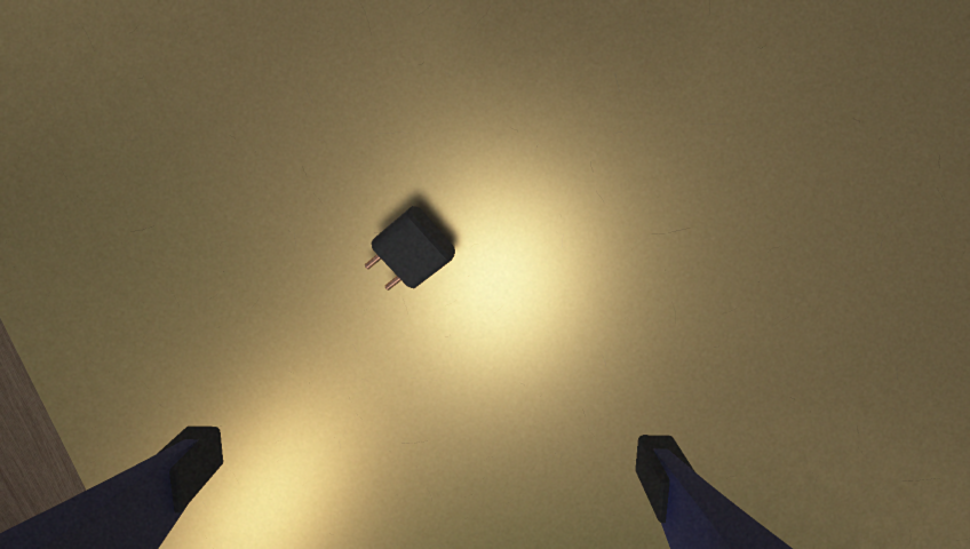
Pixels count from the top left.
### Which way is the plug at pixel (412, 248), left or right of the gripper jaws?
Left

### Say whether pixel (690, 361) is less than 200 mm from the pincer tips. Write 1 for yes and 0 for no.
0

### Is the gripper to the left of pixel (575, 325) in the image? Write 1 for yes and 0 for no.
1

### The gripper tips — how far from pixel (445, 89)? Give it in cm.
Around 23.1 cm

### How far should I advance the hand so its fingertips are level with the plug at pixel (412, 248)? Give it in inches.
Around 8.3 in

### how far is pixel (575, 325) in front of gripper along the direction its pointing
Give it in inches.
Around 8.9 in

